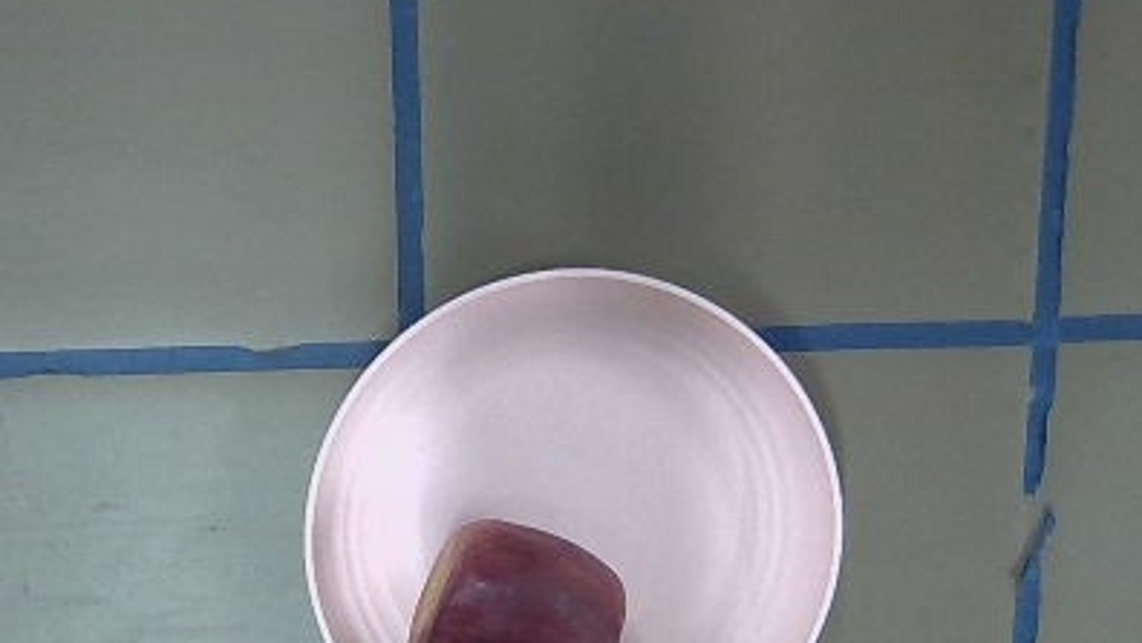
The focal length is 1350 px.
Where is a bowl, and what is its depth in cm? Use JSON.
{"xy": [592, 405], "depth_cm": 50.7}
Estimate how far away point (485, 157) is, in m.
0.49
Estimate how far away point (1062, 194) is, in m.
0.50
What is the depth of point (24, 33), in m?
0.48
